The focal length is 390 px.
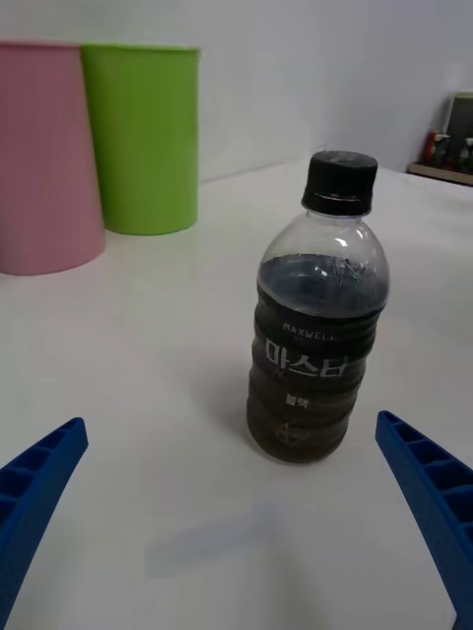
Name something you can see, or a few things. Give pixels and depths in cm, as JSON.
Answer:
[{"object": "pet bottle", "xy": [317, 335], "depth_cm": 18.9}]

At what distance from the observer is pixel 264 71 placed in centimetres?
74.3

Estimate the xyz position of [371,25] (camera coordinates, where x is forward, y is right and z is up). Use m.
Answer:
(0.916, 0.324, 0.698)

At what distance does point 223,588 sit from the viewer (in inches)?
7.56

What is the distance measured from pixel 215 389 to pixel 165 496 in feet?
0.307

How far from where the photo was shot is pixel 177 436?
0.875 ft

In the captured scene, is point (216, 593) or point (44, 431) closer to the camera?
point (216, 593)

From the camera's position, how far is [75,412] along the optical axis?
280 millimetres

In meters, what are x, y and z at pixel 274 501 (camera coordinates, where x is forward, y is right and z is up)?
(0.230, 0.023, -0.110)

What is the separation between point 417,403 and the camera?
30.0 cm

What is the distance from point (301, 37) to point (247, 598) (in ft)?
3.027

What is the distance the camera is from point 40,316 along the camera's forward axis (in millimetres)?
377

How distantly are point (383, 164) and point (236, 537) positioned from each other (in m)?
1.340

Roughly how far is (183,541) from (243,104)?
0.755m

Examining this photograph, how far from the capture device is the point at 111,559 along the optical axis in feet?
0.659

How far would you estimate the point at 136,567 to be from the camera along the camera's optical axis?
19.8 centimetres

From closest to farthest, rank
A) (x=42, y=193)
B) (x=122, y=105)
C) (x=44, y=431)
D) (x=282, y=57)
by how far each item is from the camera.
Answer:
(x=44, y=431) < (x=42, y=193) < (x=122, y=105) < (x=282, y=57)

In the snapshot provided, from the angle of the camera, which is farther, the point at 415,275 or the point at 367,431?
the point at 415,275
